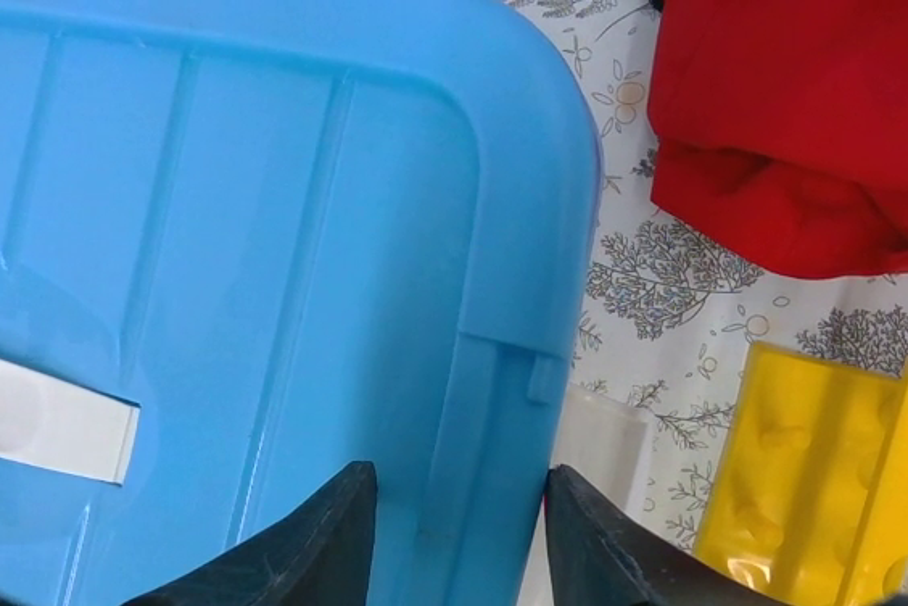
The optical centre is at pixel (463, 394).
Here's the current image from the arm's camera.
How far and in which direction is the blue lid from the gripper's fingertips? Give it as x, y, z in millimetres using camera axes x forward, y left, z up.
14, 53, 63

